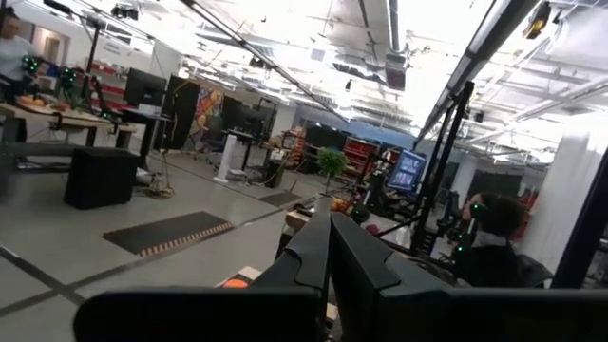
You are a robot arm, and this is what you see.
The range from the camera to the spot at pixel (123, 269) is 2.29m.
The camera sees the spot at pixel (256, 294) at a depth of 0.03m.
A string stretched from the spot at pixel (123, 269) to the spot at pixel (256, 294) would measure 2.73m.
Seen from the camera, the spot at pixel (486, 127) lies at a depth of 5.33m.
The segment joining the spot at pixel (14, 238) and the spot at pixel (463, 149) has a length of 6.05m.
